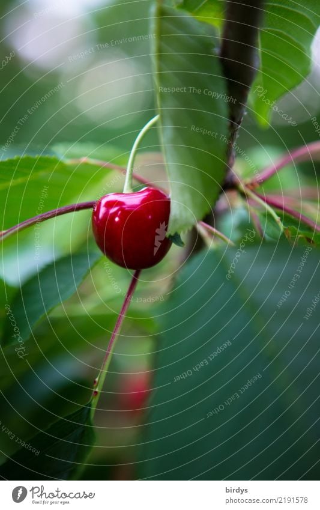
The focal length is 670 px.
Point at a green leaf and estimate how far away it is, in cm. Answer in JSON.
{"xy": [190, 113], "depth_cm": 17.2}
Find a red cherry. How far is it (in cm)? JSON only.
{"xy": [132, 227], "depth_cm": 18.2}
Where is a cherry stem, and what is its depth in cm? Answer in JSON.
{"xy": [112, 341], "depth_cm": 19.6}
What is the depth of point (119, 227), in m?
0.183
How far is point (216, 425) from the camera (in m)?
0.222
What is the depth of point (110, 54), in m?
0.283
